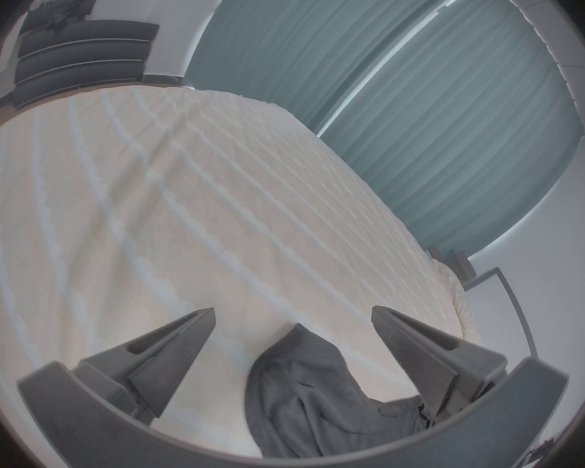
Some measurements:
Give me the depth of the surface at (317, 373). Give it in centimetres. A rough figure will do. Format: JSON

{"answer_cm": 15}

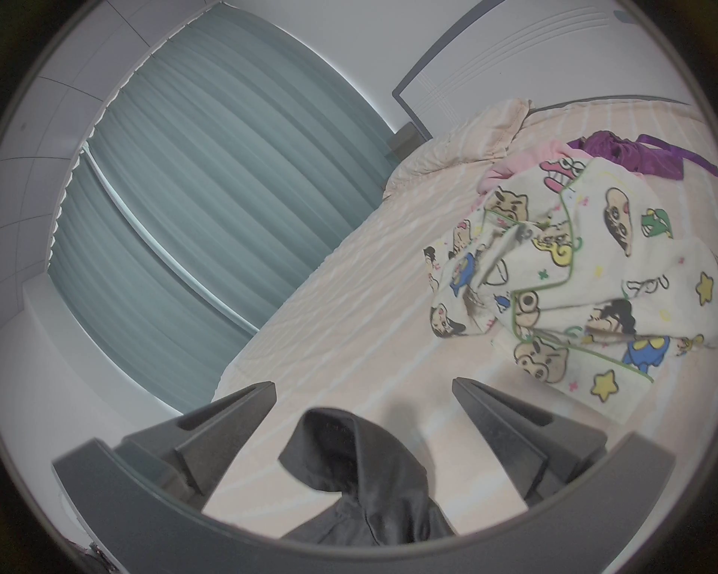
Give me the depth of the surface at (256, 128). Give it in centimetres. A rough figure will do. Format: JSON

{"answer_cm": 95}

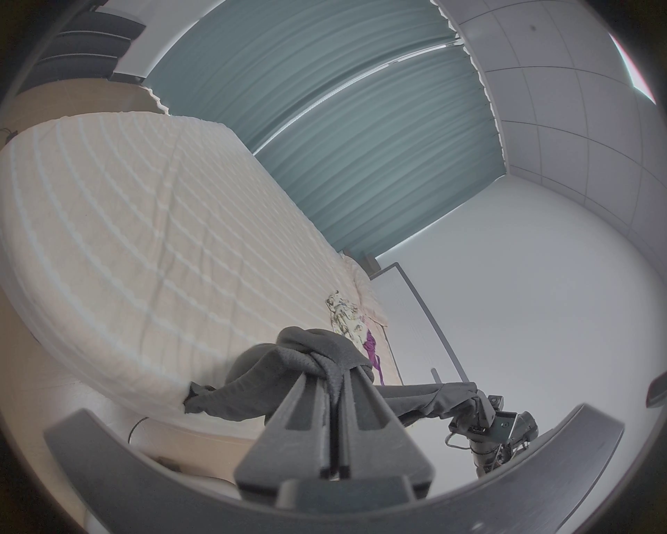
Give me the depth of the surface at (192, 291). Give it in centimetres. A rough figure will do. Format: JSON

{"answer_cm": 32}

